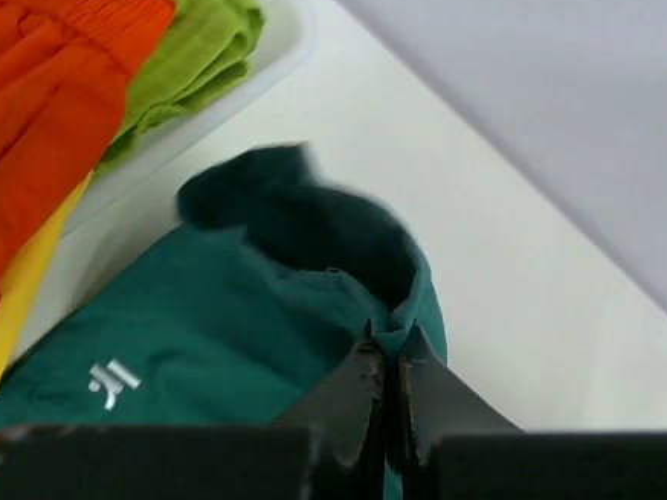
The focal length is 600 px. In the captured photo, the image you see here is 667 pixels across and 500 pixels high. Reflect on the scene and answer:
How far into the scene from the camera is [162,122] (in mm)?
400

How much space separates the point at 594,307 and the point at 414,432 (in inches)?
29.71

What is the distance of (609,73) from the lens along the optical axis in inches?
21.48

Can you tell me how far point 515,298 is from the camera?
0.673 m

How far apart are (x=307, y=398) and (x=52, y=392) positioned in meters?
0.356

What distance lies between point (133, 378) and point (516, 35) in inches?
17.55

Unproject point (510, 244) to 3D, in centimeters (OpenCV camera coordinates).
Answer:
(20.8, -0.6, 68.3)

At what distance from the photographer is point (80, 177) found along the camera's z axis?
32.3 centimetres

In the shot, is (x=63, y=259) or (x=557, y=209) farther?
(x=557, y=209)

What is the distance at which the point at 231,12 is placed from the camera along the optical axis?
1.408 ft

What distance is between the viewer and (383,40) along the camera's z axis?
0.629 metres

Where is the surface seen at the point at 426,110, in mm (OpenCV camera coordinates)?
(102, -153, 646)

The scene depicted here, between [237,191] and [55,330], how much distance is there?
0.200 metres

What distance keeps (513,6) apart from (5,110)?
426 mm

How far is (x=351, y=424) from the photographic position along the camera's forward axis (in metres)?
0.080

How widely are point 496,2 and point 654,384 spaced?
0.582 m

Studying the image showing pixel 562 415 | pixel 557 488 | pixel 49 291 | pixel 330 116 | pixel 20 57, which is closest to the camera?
pixel 557 488

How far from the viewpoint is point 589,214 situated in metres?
0.734

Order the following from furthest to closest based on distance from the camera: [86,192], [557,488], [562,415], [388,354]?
[562,415] > [86,192] > [388,354] > [557,488]

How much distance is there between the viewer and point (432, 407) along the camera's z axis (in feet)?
0.282

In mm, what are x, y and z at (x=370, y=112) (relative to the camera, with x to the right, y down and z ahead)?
(38, -140, 603)

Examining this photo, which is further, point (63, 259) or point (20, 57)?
point (63, 259)

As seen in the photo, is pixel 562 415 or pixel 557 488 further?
pixel 562 415
